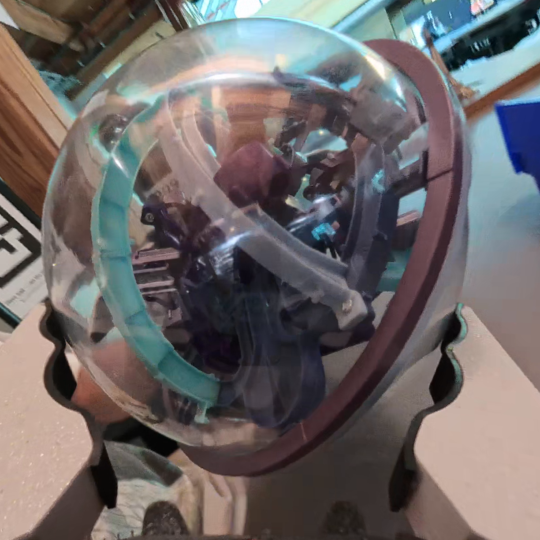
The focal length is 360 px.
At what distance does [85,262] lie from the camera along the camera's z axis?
10.2 cm

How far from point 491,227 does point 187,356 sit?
0.380 m

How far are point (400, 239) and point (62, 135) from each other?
39.71 inches

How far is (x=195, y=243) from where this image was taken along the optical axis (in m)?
0.095

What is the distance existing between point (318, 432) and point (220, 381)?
0.029m

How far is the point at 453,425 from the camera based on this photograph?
7.3cm

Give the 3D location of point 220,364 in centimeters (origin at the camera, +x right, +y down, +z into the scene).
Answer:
(-1.3, 2.7, 9.4)

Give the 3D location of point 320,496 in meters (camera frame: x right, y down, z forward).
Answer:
(0.031, 0.139, 0.199)

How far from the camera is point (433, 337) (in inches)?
4.11

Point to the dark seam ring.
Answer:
[420, 292]

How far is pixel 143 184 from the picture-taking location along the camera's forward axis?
0.327 feet

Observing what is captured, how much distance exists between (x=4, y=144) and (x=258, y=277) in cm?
100.3

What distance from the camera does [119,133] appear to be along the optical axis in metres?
0.105

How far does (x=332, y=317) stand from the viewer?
0.088 metres

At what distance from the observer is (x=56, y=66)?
4.902 metres
